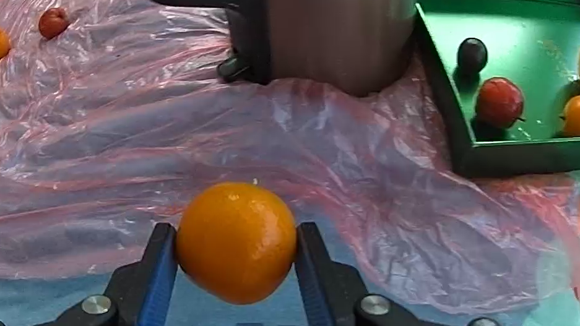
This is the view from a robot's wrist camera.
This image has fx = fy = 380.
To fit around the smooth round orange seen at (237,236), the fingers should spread 3.6 cm.
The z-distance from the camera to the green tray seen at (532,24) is 27.8 cm.
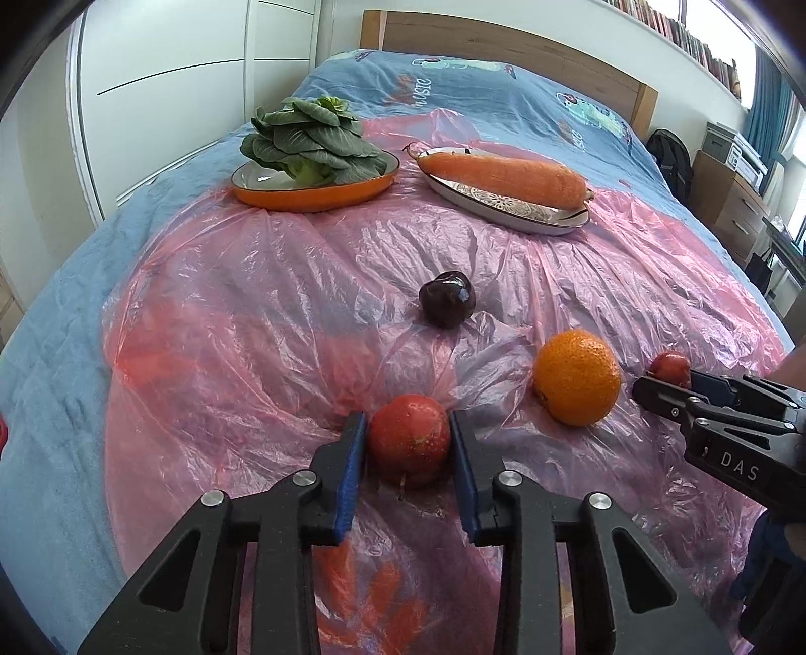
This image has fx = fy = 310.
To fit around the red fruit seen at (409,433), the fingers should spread 2.8 cm.
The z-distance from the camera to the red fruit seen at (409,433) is 9.6 cm.
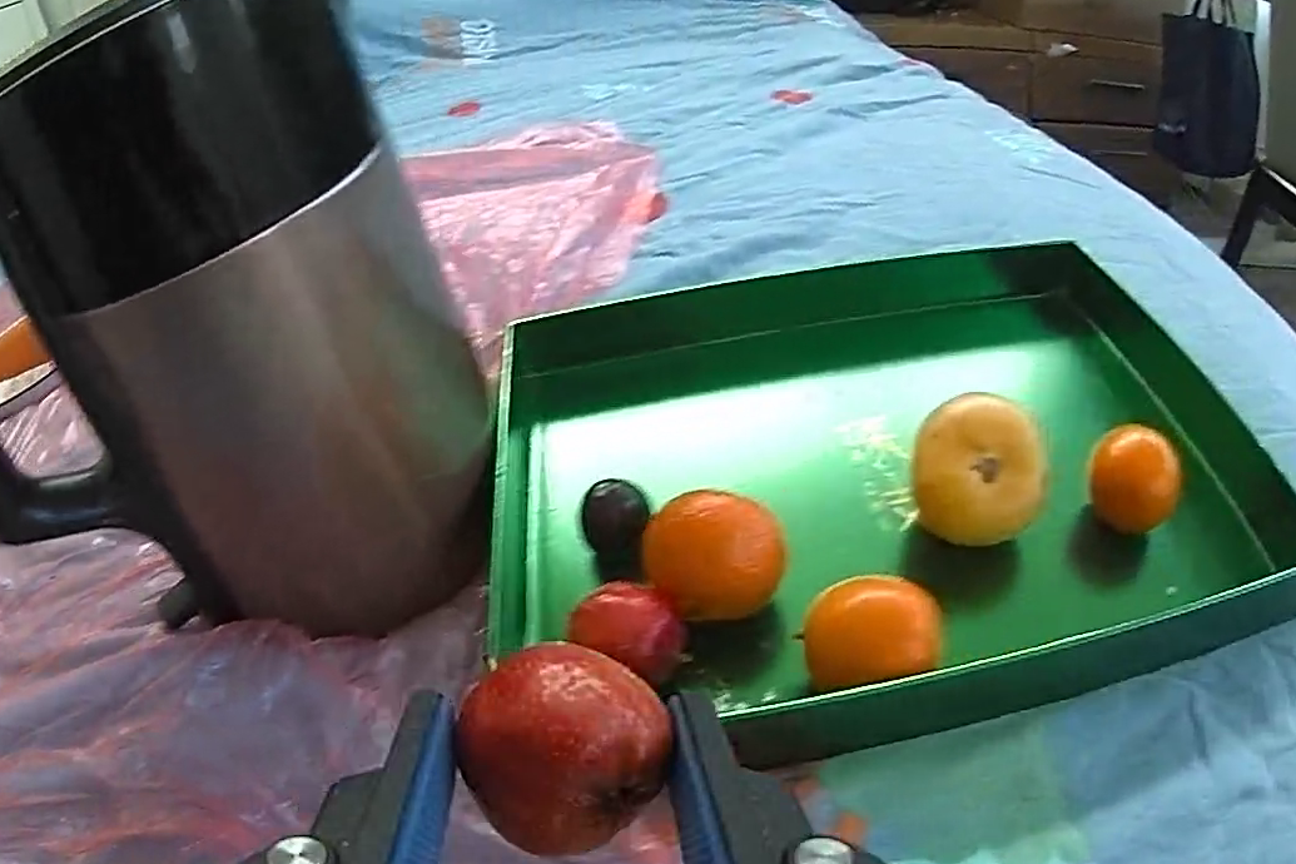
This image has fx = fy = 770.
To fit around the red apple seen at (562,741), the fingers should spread 3.1 cm.
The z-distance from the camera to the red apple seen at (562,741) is 10.6 cm.
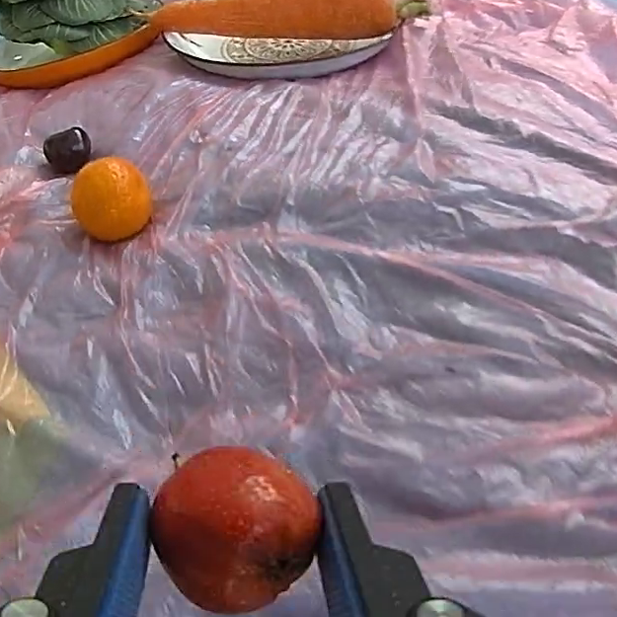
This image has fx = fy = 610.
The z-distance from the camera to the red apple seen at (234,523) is 10.5 cm.
